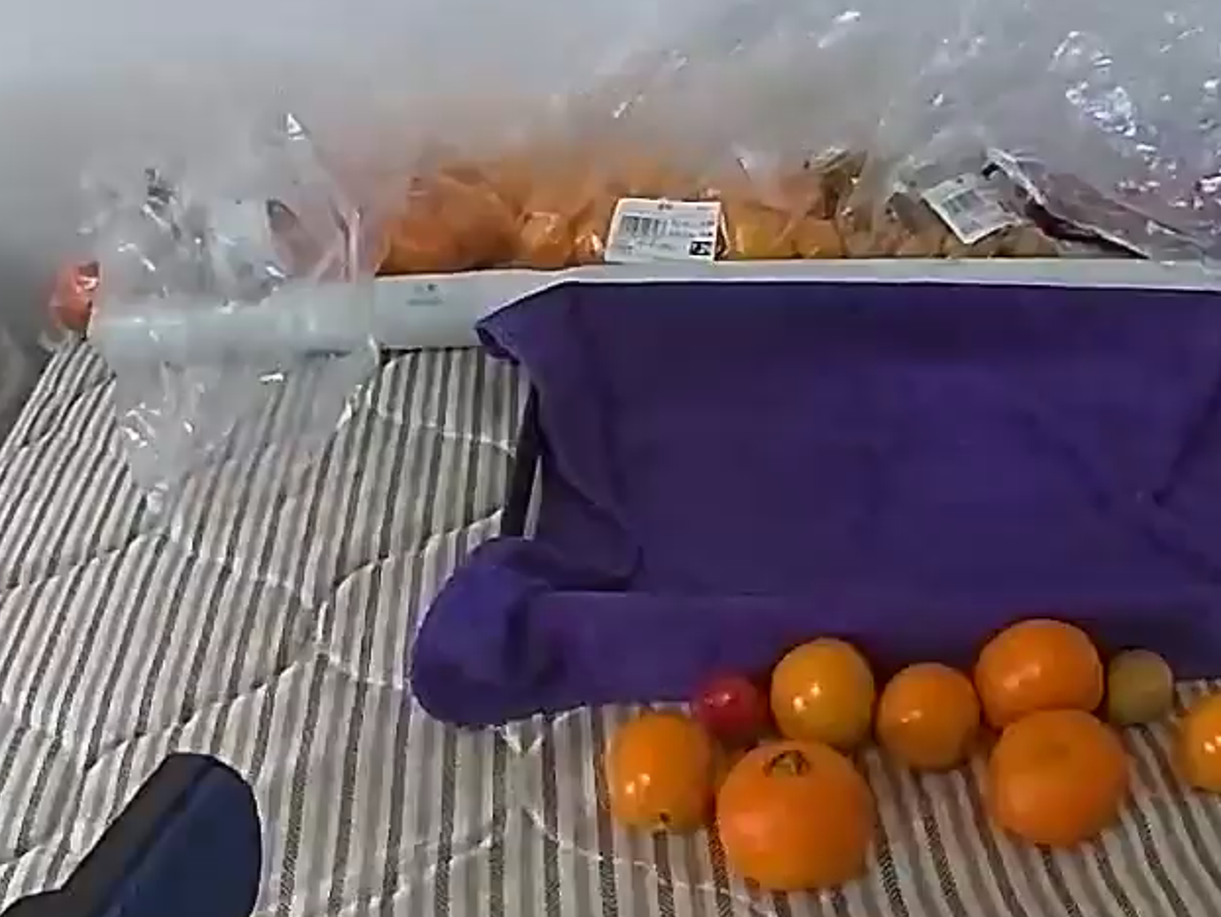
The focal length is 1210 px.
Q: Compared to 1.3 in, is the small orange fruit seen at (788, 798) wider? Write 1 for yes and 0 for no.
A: 1
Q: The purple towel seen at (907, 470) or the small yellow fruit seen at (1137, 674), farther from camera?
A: The purple towel
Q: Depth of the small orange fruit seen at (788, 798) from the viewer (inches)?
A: 12.3 in
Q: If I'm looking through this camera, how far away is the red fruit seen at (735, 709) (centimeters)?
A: 35.8 cm
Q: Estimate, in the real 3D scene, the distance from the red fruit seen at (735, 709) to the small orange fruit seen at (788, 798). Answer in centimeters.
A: 5.0 cm
